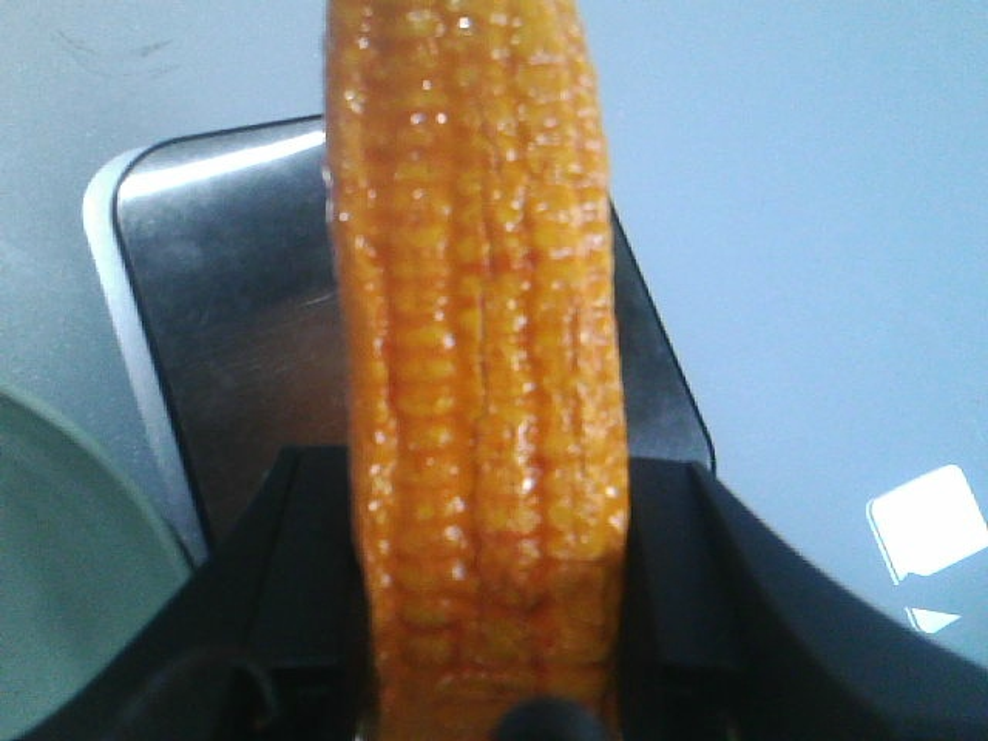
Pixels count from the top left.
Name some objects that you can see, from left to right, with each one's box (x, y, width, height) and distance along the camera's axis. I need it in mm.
- green bowl: [0, 387, 190, 352]; 181 mm
- silver metal tray: [114, 117, 599, 422]; 188 mm

